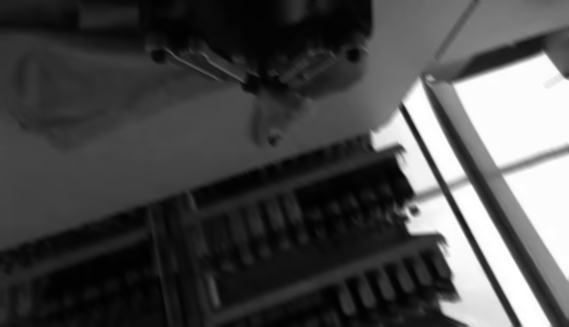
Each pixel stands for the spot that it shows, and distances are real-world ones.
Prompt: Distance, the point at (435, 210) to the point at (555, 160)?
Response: 3.0 ft

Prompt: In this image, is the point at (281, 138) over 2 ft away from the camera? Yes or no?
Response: no

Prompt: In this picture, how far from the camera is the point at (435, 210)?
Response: 5.4 ft

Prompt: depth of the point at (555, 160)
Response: 6.0 ft

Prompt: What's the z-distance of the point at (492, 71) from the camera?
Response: 6.8 ft

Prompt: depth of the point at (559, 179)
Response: 5.9 ft

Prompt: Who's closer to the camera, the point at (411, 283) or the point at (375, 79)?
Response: the point at (375, 79)

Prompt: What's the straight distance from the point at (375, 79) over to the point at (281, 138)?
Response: 0.6 ft

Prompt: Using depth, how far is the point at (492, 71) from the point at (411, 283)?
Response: 6.0 ft

